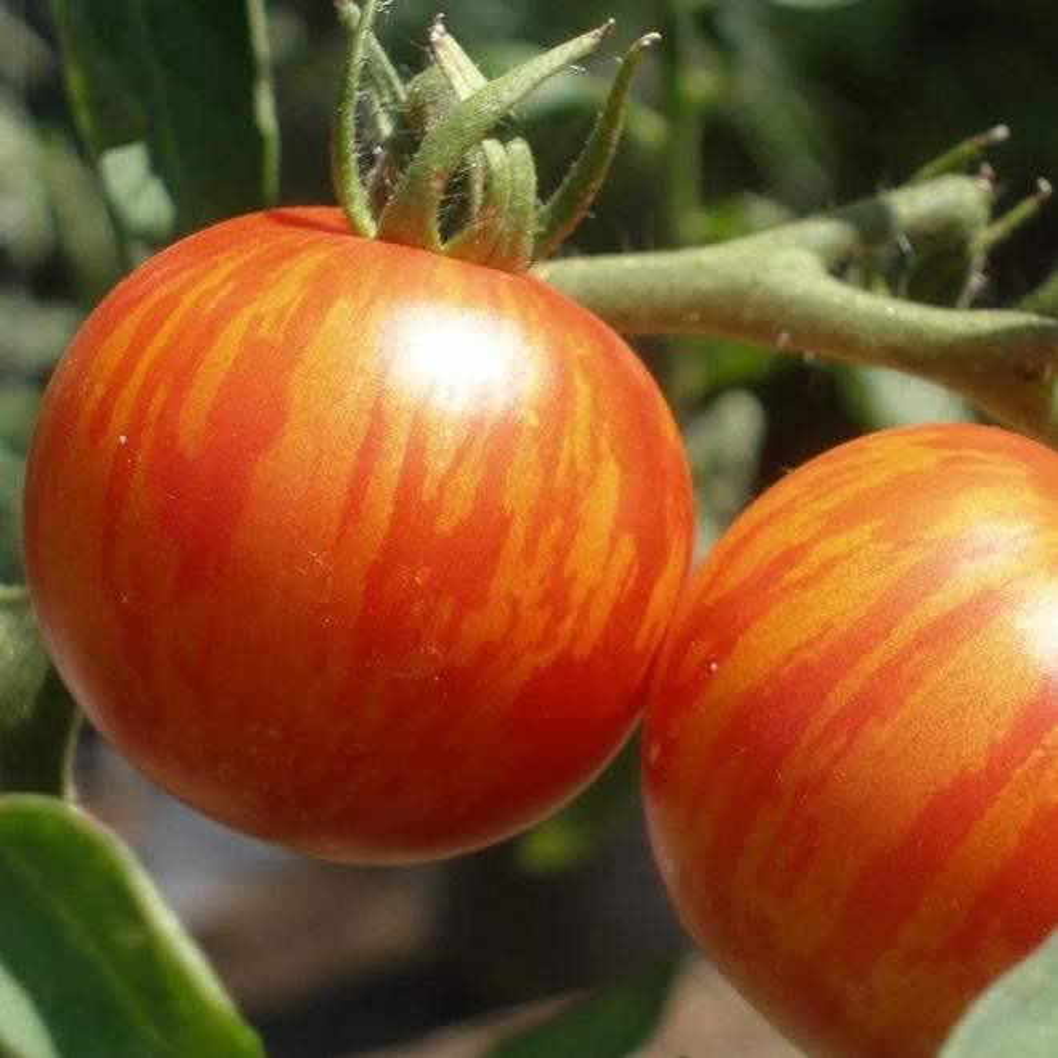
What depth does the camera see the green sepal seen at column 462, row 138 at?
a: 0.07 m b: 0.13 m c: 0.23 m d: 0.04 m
c
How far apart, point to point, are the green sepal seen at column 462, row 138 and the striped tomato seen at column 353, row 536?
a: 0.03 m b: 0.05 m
a
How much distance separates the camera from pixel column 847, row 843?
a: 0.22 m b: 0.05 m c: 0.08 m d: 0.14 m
a
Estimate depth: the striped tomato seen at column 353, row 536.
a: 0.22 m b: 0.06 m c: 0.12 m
a
